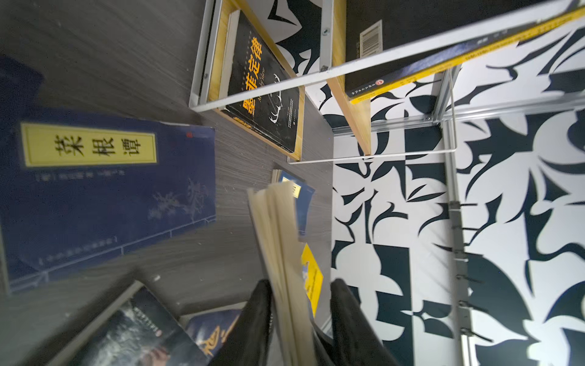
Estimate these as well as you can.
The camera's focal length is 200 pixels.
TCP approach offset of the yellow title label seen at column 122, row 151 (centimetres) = 13.2
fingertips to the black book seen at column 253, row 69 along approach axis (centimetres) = 30.5
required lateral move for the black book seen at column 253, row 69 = left
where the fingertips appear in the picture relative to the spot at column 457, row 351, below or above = above
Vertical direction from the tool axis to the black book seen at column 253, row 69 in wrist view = up
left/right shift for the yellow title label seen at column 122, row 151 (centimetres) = left by 17.4
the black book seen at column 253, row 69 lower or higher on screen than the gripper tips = higher
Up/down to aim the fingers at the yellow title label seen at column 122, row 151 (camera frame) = up
